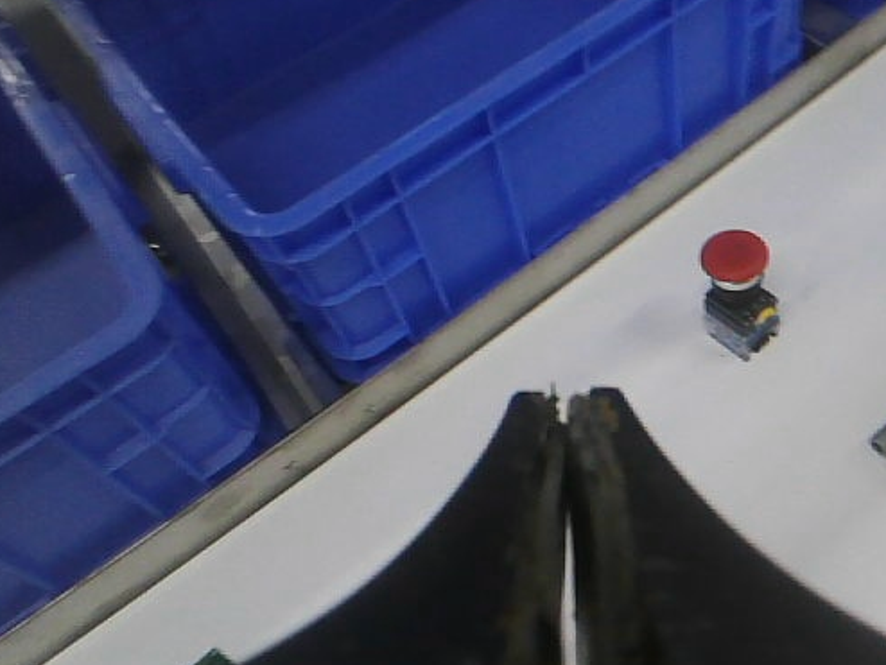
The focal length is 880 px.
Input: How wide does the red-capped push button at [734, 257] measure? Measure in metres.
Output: My estimate is 0.036 metres.
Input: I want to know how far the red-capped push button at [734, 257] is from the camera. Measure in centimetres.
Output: 49.0 centimetres or so.
